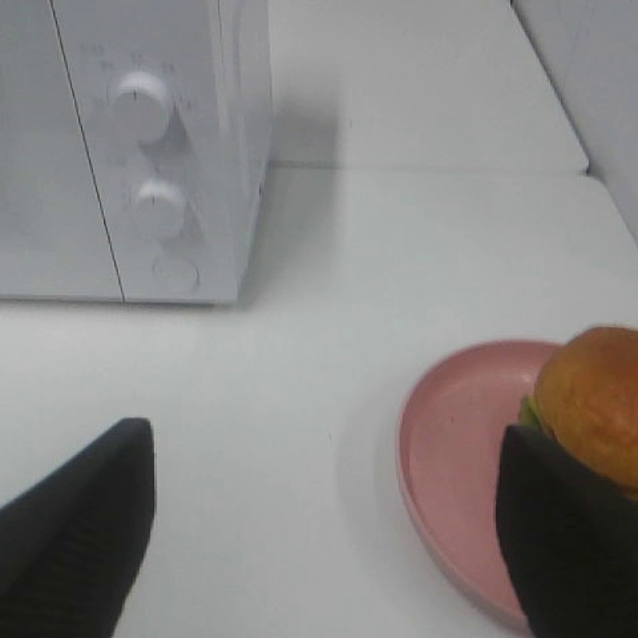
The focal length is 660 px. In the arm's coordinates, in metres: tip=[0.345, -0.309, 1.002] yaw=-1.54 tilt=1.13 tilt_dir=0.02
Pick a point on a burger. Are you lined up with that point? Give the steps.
Burger: pixel (626, 406)
Where the gripper would land if lowered vertically: below the picture
Error right in the picture ≈ 0.151 m
Error up in the picture ≈ 0.123 m
Picture right, in the arm's axes = (cos(yaw), sin(yaw)) = (cos(-1.54), sin(-1.54)) = (0.031, -1.000)
Picture up, in the arm's axes = (-sin(yaw), cos(yaw)) = (1.000, 0.031)
Move = error right × picture right + error up × picture up = 0.151 × (0.031, -1.000) + 0.123 × (1.000, 0.031) = (0.128, -0.147) m
New position = tip + move = (0.345, -0.309) + (0.128, -0.147) = (0.473, -0.456) m
Length of the move = √(0.128² + (-0.147)²) = 0.195 m
Lined up (within 0.02 m)? 0.195 ≥ 0.02, so no
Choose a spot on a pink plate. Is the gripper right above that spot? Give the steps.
Pink plate: pixel (464, 453)
Where the gripper would land if lowered vertically: below the picture
Error right in the picture ≈ 0.100 m
Error up in the picture ≈ 0.166 m
Picture right, in the arm's axes = (cos(yaw), sin(yaw)) = (cos(-1.54), sin(-1.54)) = (0.031, -1.000)
Picture up, in the arm's axes = (-sin(yaw), cos(yaw)) = (1.000, 0.031)
Move = error right × picture right + error up × picture up = 0.100 × (0.031, -1.000) + 0.166 × (1.000, 0.031) = (0.169, -0.095) m
New position = tip + move = (0.345, -0.309) + (0.169, -0.095) = (0.514, -0.404) m
Length of the move = √(0.169² + (-0.095)²) = 0.194 m
Lined up (within 0.02 m)? 0.194 ≥ 0.02, so no
